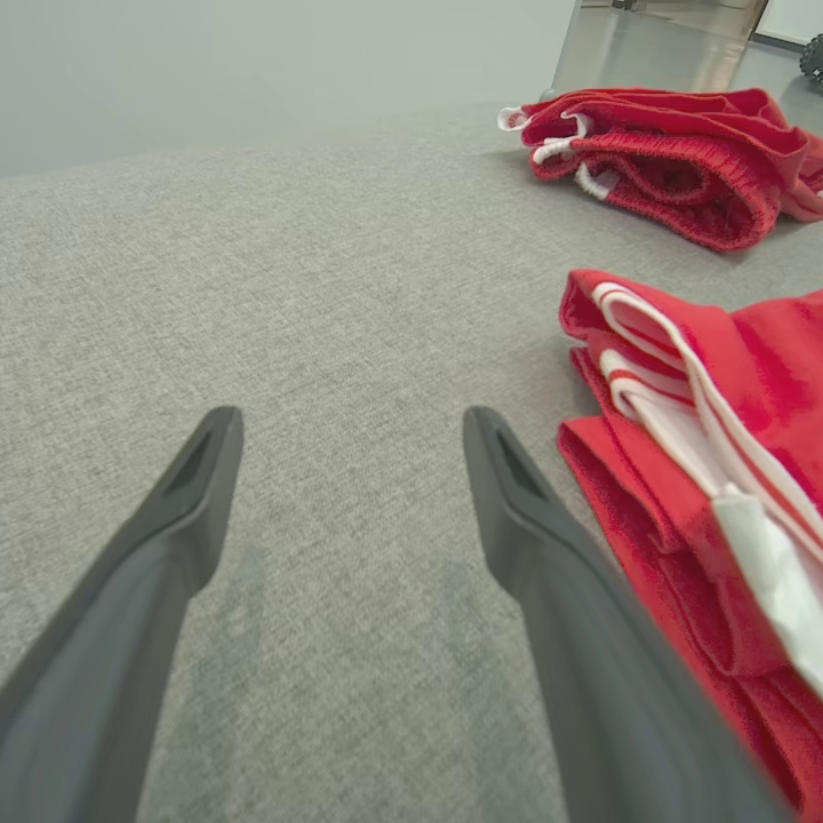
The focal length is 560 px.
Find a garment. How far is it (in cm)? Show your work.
Pixel: (698, 158)
Endpoints: (670, 92), (670, 226)
Size in the image = 226 - 92 = 134 px
True size ≈ 6.5 cm
Distance = focal length * true size / size in the image = 560 * 6.5 / 134 = 27.2 cm
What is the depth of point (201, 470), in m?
0.09
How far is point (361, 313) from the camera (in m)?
0.20
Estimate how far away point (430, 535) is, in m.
0.14
